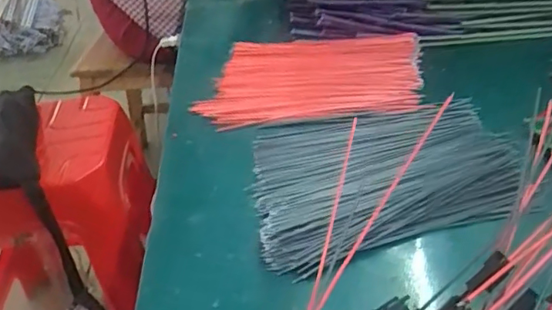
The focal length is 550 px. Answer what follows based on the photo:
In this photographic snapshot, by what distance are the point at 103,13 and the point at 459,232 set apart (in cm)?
102.8

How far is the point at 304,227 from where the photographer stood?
335mm

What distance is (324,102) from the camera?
0.48 m

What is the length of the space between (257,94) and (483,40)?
24.2 cm

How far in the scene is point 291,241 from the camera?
1.080 feet

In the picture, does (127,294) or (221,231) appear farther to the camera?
(127,294)

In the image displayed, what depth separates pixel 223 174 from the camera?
403mm

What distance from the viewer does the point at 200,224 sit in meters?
0.36

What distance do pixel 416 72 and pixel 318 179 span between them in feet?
0.59

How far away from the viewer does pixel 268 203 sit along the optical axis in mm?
370

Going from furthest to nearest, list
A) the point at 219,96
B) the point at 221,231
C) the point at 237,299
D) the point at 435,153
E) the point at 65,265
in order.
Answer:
the point at 65,265 → the point at 219,96 → the point at 435,153 → the point at 221,231 → the point at 237,299

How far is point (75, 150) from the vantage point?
898 millimetres

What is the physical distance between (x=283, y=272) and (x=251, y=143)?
0.453 feet

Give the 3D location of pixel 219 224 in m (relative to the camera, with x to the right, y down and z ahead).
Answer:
(-0.037, 0.046, 0.359)

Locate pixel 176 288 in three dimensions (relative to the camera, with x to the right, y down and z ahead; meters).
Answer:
(-0.058, 0.078, 0.321)

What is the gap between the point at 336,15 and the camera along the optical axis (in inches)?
22.49

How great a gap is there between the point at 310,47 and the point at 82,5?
937 millimetres

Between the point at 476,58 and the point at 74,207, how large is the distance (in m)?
0.60

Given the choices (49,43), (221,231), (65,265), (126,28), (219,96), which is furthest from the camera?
(49,43)

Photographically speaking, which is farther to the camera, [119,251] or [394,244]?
[119,251]

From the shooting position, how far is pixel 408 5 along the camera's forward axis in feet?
1.78

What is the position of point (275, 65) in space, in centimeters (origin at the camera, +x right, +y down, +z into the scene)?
(0.0, -8.7, 52.9)
